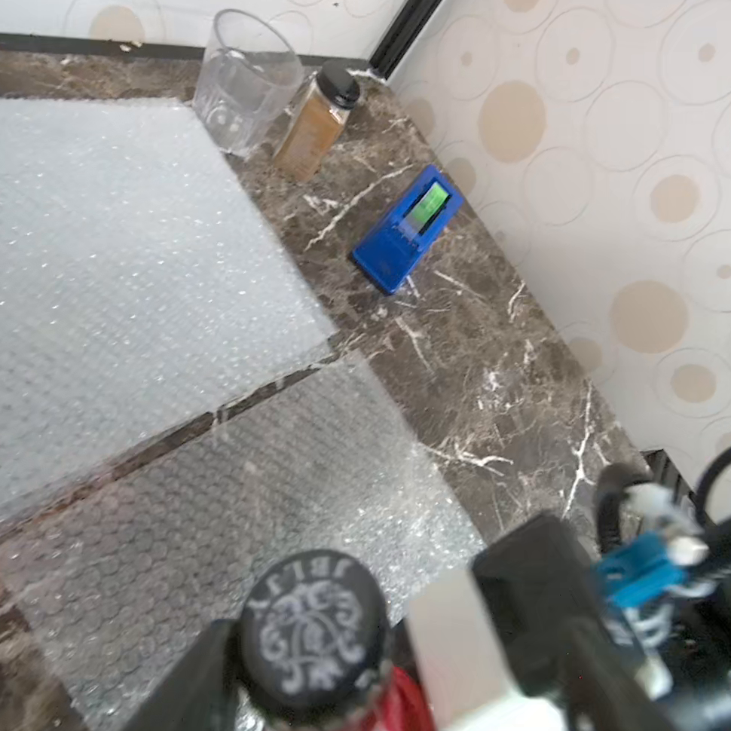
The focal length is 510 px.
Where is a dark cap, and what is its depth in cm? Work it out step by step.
Pixel: (315, 609)
Edge pixels: (239, 638), (389, 638)
Size in the image = 389 - 239 = 150 px
Actual size ≈ 2.5 cm
Depth = focal length · actual size / size in the image = 510 · 2.5 / 150 = 8.5 cm
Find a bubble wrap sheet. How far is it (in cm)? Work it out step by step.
Pixel: (310, 474)
Edge pixels: (49, 660), (429, 455)
Size in the image = √((429 - 49)² + (660 - 455)²) = 432 px
Actual size ≈ 30.6 cm
Depth = focal length · actual size / size in the image = 510 · 30.6 / 432 = 36.1 cm
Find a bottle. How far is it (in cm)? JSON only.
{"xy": [335, 90], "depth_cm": 47.0}
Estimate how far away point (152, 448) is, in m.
0.332
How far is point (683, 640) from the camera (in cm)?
17.7
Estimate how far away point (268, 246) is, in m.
0.465
